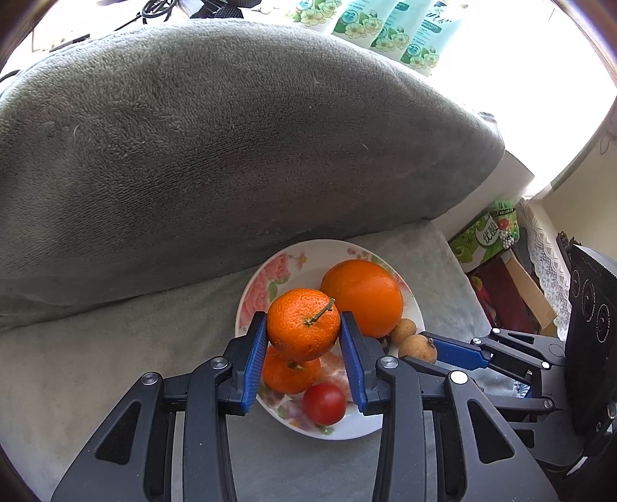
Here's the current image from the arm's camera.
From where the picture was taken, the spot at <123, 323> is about 0.16m away.
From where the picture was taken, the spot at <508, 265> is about 0.52m away.
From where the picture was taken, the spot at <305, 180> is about 0.15m away.
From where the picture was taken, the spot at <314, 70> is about 0.08m away.
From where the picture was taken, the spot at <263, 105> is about 0.09m away.
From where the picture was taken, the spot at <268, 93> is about 0.08m away.
